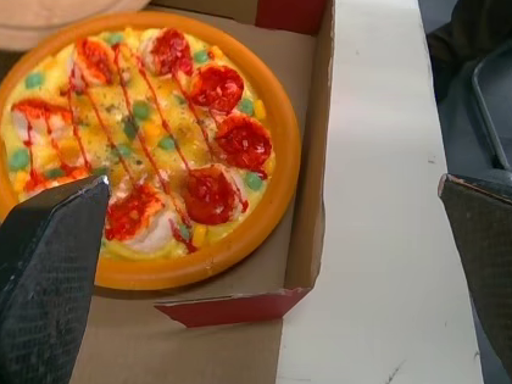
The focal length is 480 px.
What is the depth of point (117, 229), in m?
0.22
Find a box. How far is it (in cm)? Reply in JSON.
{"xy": [150, 377], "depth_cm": 20.0}
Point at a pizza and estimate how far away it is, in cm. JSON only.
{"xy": [144, 107], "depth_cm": 26.7}
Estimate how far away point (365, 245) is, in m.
0.25
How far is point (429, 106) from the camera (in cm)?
30.8
